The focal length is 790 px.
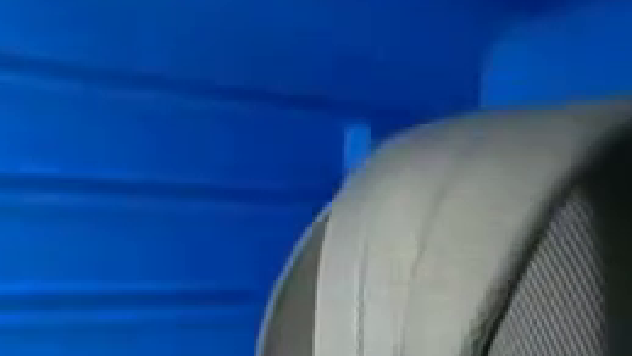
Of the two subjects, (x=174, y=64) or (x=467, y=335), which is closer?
(x=467, y=335)

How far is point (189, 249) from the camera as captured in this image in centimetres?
23.5

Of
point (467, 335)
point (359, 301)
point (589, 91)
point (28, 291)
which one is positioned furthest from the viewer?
point (589, 91)

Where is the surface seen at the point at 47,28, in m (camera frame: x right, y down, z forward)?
(-0.072, -0.040, 0.219)

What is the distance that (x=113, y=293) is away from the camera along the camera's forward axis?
221mm

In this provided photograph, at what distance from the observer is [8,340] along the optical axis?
20.6 cm

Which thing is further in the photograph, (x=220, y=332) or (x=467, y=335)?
(x=220, y=332)

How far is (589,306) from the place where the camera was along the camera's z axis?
13.6cm

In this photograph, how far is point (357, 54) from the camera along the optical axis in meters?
0.27

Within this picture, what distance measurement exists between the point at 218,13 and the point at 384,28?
6.1 cm

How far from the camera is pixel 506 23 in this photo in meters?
0.29

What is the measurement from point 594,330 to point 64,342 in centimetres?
14.2

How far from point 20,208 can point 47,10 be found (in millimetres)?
53

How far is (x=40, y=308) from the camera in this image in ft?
0.69

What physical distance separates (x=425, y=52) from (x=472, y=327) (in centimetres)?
21.2

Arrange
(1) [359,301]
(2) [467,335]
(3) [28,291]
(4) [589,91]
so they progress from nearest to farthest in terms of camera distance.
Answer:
(2) [467,335]
(1) [359,301]
(3) [28,291]
(4) [589,91]

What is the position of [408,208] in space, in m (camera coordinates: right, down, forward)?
(0.013, 0.005, 0.114)

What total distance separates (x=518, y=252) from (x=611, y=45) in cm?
20.1

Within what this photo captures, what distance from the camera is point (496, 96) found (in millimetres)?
301

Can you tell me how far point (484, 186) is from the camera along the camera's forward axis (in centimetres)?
9.9

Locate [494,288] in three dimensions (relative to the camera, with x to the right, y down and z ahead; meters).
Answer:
(0.019, 0.012, 0.084)
